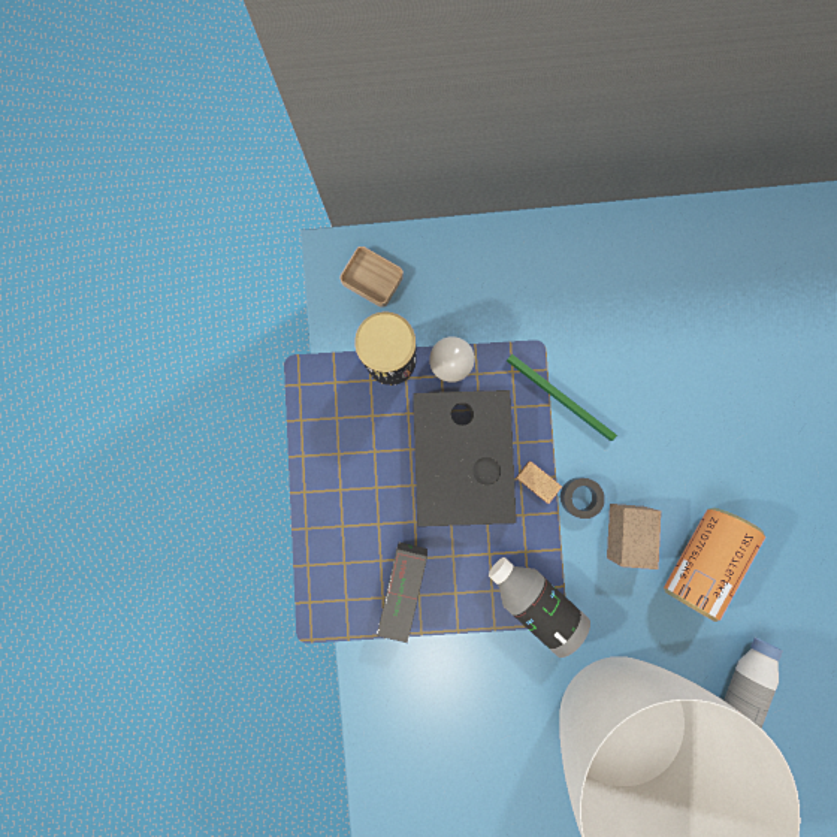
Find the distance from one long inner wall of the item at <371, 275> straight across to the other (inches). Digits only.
2
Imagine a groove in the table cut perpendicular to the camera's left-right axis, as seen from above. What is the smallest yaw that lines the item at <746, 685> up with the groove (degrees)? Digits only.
22
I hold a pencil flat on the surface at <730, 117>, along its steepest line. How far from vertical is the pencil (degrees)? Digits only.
0
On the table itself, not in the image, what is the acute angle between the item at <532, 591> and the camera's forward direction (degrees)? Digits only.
48
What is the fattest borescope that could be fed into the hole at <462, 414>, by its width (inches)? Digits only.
1
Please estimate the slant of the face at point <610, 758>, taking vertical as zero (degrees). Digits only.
90
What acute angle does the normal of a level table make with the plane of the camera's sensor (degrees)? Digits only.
87
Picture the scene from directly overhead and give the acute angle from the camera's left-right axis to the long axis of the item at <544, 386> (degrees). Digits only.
38
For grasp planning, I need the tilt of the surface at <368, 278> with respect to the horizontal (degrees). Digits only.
0
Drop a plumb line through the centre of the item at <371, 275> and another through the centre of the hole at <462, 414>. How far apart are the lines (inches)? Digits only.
9
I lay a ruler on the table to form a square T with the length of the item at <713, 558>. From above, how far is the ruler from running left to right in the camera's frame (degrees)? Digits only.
30
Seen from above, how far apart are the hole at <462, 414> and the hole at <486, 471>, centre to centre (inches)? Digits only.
3
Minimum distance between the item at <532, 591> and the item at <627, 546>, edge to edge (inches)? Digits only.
3
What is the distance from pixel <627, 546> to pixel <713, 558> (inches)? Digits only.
4
